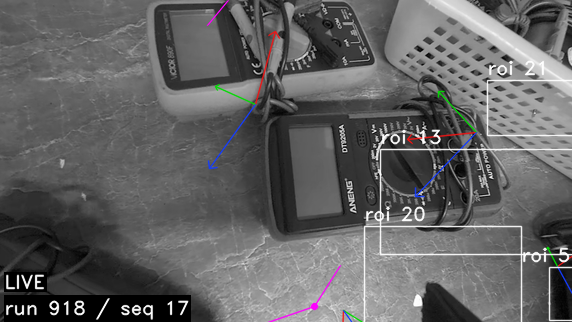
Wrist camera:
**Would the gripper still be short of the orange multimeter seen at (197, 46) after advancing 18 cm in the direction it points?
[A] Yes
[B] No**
[B] No

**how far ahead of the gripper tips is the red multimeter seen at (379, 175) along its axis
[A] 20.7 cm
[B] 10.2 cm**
[B] 10.2 cm

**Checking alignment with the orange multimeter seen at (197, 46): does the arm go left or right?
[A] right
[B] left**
[B] left

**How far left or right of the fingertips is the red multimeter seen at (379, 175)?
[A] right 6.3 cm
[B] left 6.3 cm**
[A] right 6.3 cm

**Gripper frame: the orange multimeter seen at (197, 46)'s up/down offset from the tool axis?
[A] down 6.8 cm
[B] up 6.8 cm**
[B] up 6.8 cm

